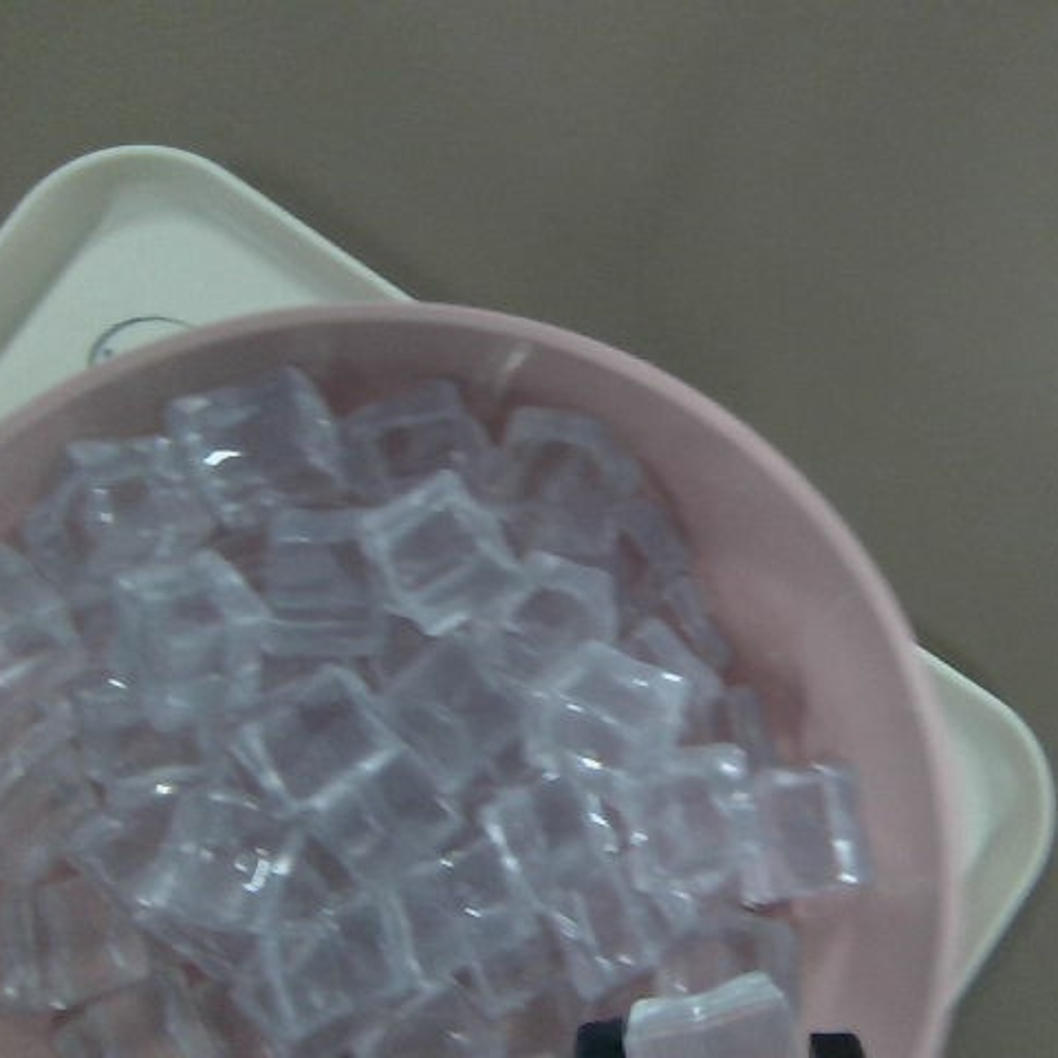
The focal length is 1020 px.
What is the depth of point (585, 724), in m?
0.21
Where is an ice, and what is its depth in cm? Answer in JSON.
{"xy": [258, 441], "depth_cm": 19.2}
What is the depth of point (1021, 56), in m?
0.29
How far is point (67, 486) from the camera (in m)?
0.18
